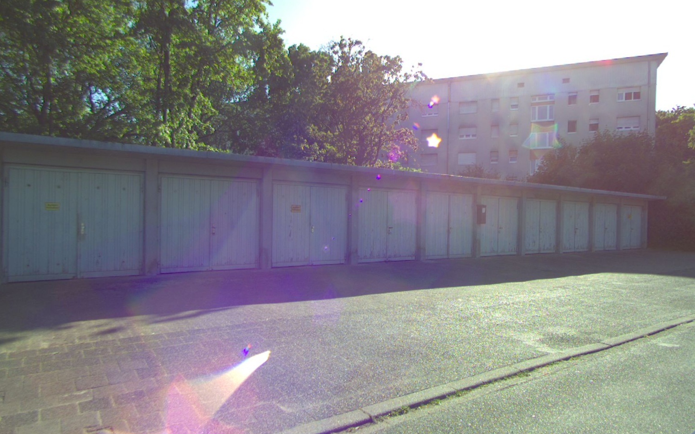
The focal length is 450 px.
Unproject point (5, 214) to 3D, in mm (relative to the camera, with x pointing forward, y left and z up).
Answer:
(8596, 6699, 52)

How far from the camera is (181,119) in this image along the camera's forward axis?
1495 cm

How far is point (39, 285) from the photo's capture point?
8.22m

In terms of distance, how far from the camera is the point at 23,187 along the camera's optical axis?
344 inches

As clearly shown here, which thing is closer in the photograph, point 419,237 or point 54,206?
point 54,206

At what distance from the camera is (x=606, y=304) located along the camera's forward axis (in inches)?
330

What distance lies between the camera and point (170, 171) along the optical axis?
1031 cm

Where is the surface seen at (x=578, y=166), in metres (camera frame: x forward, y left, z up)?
(26.14, -13.40, 2.82)

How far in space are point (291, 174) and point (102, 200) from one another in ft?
15.2

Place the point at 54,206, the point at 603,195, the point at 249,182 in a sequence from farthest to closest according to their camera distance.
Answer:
the point at 603,195 → the point at 249,182 → the point at 54,206

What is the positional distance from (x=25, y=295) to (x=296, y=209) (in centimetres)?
650

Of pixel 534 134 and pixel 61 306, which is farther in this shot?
pixel 534 134

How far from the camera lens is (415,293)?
8558 millimetres

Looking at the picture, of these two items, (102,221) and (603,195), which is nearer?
(102,221)

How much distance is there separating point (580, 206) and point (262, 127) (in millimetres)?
20944

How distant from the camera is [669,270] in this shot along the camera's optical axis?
13.5m

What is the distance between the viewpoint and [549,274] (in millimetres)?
12316

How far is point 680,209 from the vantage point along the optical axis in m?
25.1

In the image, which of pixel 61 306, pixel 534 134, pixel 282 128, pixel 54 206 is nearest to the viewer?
pixel 61 306

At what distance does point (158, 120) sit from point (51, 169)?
22.0 ft

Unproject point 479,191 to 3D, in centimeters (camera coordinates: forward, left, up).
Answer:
(1644, -483, 89)

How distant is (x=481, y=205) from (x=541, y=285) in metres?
6.52

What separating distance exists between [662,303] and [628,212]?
17.2 m
